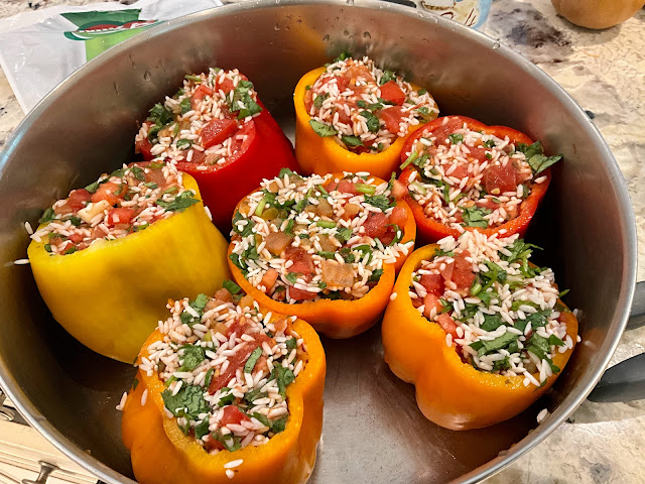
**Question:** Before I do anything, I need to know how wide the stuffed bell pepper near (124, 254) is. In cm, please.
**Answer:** 8.6 cm

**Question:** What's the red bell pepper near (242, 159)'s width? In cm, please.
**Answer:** 8.0 cm

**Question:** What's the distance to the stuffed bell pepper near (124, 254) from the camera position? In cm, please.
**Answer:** 33.2 cm

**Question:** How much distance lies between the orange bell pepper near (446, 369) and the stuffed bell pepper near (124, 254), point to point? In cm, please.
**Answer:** 14.6 cm

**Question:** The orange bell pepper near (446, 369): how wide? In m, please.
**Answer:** 0.075 m

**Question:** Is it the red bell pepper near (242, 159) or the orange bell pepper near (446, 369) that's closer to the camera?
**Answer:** the orange bell pepper

